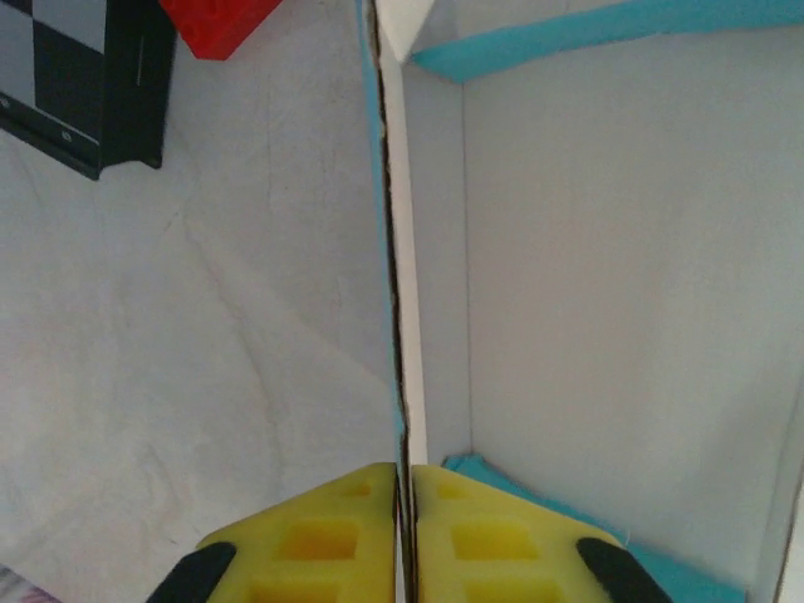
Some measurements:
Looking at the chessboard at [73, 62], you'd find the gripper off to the right in this shot.
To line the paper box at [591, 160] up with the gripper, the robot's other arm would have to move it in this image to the left.
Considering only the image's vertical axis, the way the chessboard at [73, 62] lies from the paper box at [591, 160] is up.
